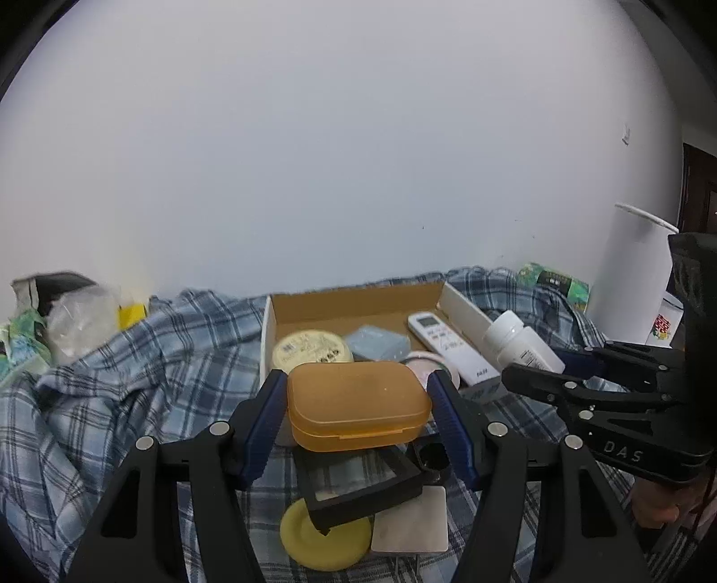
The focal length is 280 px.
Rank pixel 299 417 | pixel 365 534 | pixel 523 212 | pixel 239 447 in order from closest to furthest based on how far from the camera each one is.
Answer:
pixel 239 447, pixel 299 417, pixel 365 534, pixel 523 212

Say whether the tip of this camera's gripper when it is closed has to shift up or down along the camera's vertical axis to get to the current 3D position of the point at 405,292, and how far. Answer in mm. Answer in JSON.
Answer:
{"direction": "up", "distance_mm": 48}

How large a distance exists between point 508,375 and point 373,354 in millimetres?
129

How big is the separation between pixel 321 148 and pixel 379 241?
0.572 ft

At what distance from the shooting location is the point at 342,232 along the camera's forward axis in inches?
16.03

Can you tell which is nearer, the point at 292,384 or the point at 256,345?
the point at 292,384

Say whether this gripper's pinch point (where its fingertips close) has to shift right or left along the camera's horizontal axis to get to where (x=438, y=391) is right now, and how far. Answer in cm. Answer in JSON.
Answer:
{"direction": "right", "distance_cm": 3.2}

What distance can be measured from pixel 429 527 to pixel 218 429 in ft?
0.448

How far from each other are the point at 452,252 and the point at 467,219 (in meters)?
0.069

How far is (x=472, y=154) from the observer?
40.6 centimetres

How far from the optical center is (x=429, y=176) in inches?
15.96

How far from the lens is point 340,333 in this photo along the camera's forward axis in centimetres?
32.6

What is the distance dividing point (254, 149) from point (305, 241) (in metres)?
0.155

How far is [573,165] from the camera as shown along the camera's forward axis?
486 mm

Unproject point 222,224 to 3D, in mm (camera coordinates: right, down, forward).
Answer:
(-191, -110, 342)

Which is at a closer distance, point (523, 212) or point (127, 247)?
point (127, 247)

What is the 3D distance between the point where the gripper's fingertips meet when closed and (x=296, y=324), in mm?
222

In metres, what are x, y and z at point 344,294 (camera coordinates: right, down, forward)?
(-0.017, -0.010, 0.343)

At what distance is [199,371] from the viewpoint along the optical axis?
0.238m

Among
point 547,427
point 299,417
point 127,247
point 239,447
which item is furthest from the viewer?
point 127,247

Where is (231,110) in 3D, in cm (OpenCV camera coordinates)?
(-16.8, -25.2, 26.9)

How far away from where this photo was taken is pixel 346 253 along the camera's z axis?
0.426 metres

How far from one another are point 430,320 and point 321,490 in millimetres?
231

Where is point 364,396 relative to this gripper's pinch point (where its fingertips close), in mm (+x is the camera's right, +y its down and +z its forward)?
(3, 4, -22)

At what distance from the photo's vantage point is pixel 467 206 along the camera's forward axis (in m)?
0.453

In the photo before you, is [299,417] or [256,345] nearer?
[299,417]

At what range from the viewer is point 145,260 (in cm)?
31.9
